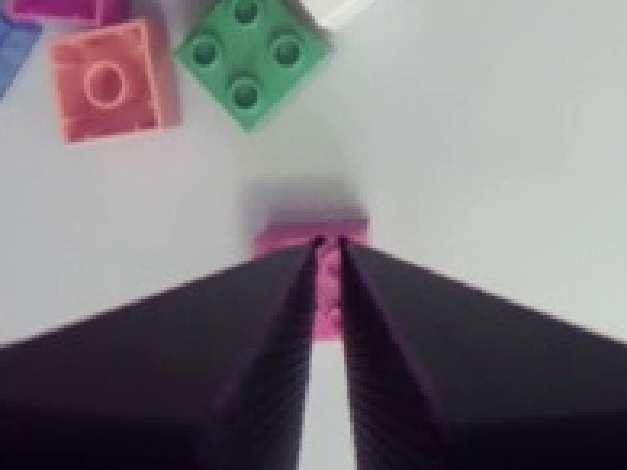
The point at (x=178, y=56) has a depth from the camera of 19.5 cm.
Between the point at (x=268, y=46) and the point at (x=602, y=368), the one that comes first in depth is the point at (x=602, y=368).
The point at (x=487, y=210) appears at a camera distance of 21.2 cm.
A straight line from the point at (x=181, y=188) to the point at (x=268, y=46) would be 5.6 cm long.
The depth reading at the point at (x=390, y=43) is 20.4 cm.
